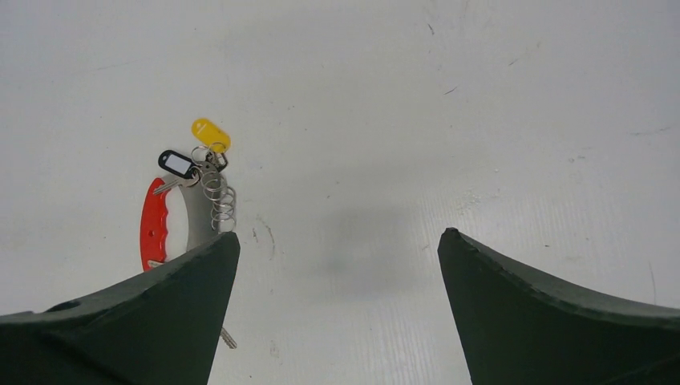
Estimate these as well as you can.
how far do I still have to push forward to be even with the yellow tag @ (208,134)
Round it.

Roughly 21 centimetres ahead of the tips.

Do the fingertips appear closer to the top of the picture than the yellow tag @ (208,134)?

No.

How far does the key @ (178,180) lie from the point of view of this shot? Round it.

Its depth is about 37 centimetres.

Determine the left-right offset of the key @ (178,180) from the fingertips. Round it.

Roughly 17 centimetres to the left for the key @ (178,180).

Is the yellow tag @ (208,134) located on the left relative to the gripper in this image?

Yes

